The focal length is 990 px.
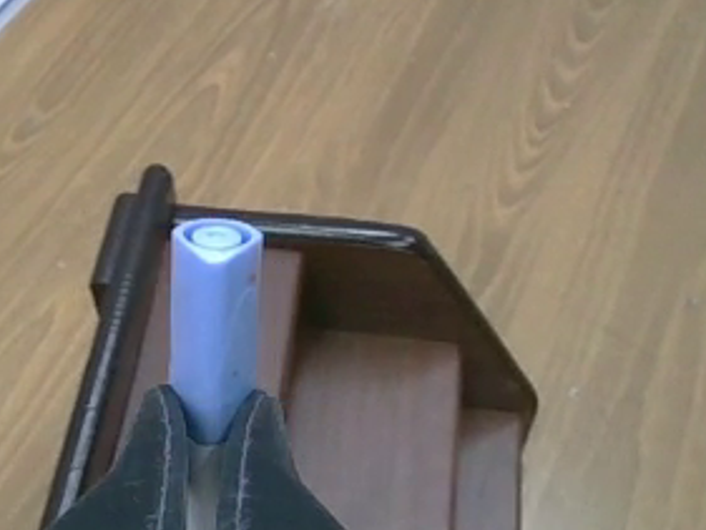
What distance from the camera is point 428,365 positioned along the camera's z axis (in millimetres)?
304

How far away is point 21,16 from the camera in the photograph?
1.786 ft

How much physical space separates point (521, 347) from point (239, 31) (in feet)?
0.78

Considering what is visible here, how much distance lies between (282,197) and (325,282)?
17.7 cm

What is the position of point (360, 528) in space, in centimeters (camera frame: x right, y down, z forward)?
(0.2, 7.3, 27.2)

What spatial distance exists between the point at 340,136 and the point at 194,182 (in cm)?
7.4

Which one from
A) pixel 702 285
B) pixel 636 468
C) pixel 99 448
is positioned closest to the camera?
pixel 99 448

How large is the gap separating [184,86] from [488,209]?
0.17 metres

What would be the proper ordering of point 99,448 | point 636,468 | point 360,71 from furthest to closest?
1. point 360,71
2. point 636,468
3. point 99,448

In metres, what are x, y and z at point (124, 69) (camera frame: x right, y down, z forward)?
(-0.122, -0.104, 0.516)

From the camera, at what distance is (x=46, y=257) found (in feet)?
1.45

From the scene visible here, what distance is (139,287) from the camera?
0.26 meters

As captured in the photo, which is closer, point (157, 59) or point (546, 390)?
point (546, 390)

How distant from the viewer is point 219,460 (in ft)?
0.37

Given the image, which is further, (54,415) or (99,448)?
(54,415)

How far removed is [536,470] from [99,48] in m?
0.32

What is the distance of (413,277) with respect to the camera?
0.28 meters

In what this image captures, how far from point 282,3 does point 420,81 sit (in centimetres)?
9.7

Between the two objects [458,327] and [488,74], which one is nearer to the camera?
[458,327]

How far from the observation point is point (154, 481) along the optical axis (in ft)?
0.34

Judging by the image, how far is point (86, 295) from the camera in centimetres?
42.9

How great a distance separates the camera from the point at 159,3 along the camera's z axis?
1.798 feet

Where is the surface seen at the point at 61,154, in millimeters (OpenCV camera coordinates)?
(-145, -55, 481)
